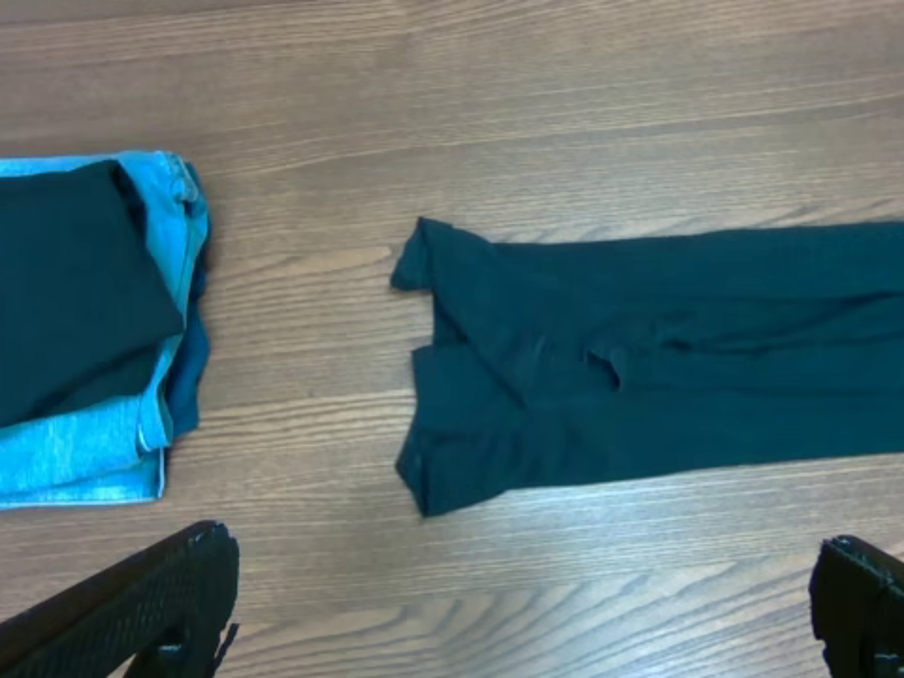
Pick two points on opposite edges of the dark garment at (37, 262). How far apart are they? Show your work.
Actual size ≈ 15.2 cm
Endpoints: (26, 178), (57, 413)
Apparent size = √((57 - 26)² + (413 - 178)²) = 237 px
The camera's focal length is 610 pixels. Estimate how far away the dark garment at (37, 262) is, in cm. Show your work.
Distance = focal length × actual size / apparent size = 610 × 15.2 / 237 = 39.1 cm
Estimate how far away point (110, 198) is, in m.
0.382
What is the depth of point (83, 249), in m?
0.382
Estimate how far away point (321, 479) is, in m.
0.471
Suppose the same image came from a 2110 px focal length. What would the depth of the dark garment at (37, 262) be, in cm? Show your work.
Distance = focal length × actual size / apparent size = 2110 × 15.2 / 237 = 135.3 cm
